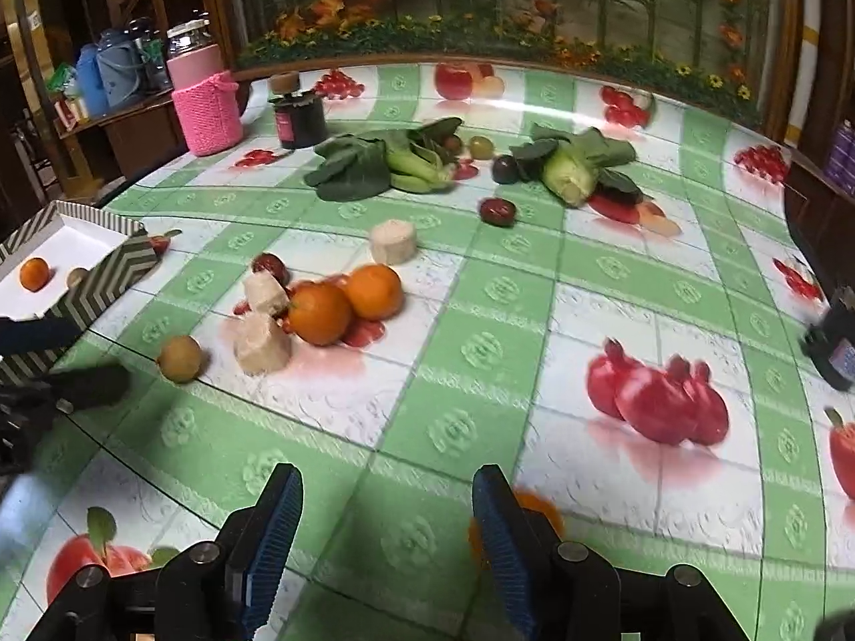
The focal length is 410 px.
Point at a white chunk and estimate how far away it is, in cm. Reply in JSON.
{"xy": [394, 244], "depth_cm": 23.6}
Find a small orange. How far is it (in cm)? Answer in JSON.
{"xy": [38, 268], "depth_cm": 26.5}
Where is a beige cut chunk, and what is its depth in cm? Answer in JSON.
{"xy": [264, 295], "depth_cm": 21.0}
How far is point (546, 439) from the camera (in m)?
0.17
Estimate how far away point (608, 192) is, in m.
0.29
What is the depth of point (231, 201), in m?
0.33
